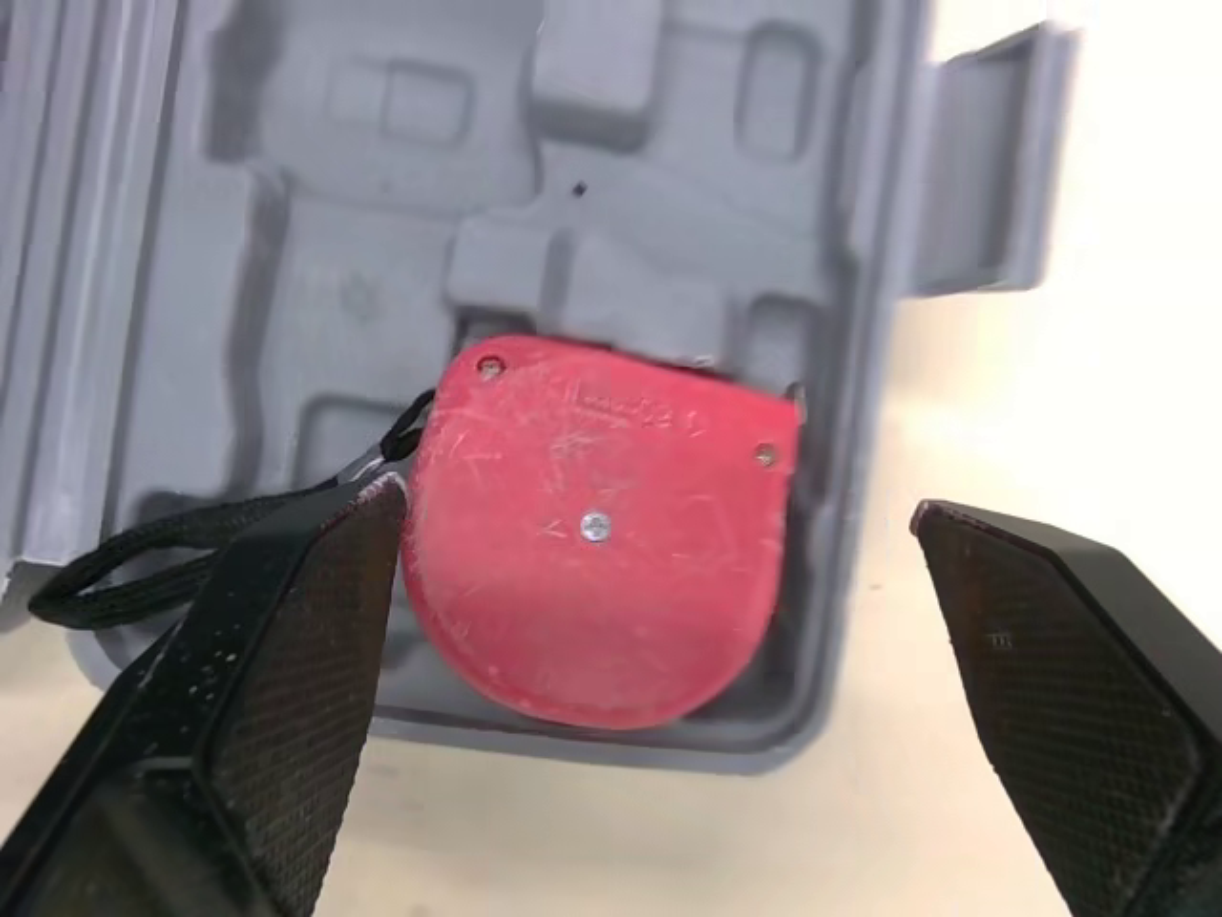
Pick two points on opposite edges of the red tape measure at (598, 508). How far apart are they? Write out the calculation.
Real size ≈ 5.5 cm
Edges: (562, 723), (624, 354)
Size in pixels = sqrt((624 - 562)^2 + (723 - 354)^2) = 374 px
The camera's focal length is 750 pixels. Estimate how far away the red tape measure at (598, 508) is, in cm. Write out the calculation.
Distance from the camera = focal length * real size / size in pixels = 750 * 5.5 / 374 = 11.0 cm
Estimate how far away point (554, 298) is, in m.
0.122
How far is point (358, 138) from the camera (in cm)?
12.4
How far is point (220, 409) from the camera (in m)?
0.118
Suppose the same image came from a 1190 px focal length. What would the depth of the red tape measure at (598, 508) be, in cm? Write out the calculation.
Distance from the camera = focal length * real size / size in pixels = 1190 * 5.5 / 374 = 17.5 cm
